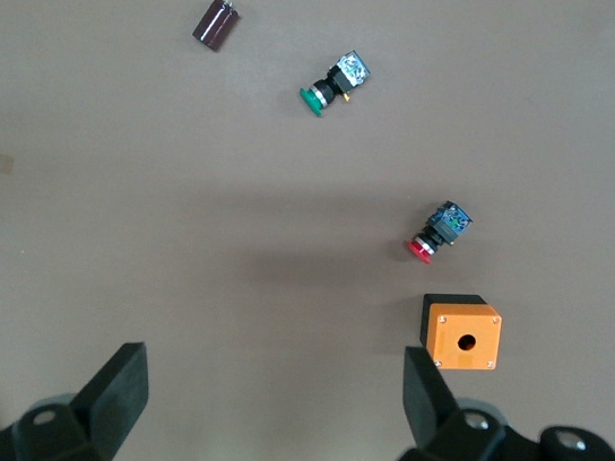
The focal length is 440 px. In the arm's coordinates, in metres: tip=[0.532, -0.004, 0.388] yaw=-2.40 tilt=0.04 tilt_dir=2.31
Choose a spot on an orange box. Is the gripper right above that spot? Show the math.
Orange box: at (459, 324)
Going straight down, the gripper lands at: (296, 195)
Error right in the picture ≈ 0.191 m
Error up in the picture ≈ -0.149 m
Picture right, in the arm's axes = (cos(yaw), sin(yaw)) = (cos(-2.40), sin(-2.40)) = (-0.737, -0.675)
Picture up, in the arm's axes = (-sin(yaw), cos(yaw)) = (0.675, -0.737)
Move = error right · picture right + error up · picture up = 0.191 · (-0.737, -0.675) + (-0.149) · (0.675, -0.737) = (-0.241, -0.019) m
Target = tip + move = (0.532, -0.004) + (-0.241, -0.019) = (0.291, -0.023) m
Distance to move = √((-0.241)² + (-0.019)²) = 0.242 m
Lined up (within 0.02 m)? 0.242 ≥ 0.02, so no
